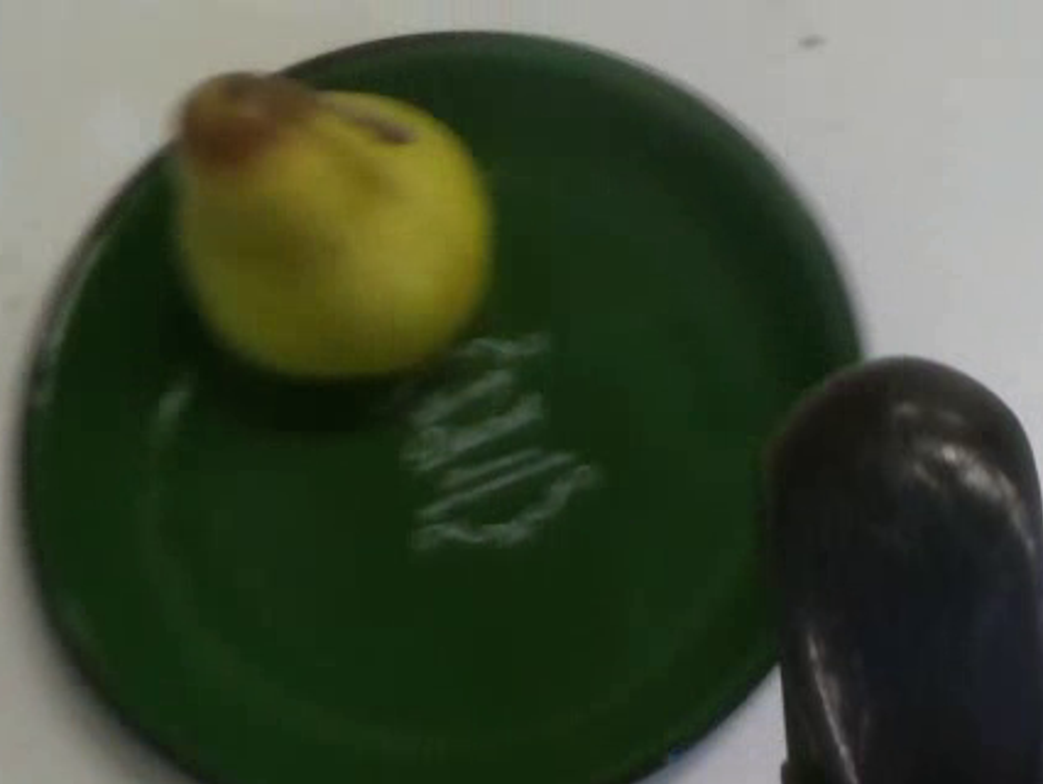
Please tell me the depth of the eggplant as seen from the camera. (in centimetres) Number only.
16.1
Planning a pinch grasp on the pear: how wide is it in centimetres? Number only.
8.0
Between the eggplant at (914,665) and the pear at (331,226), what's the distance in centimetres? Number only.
25.1
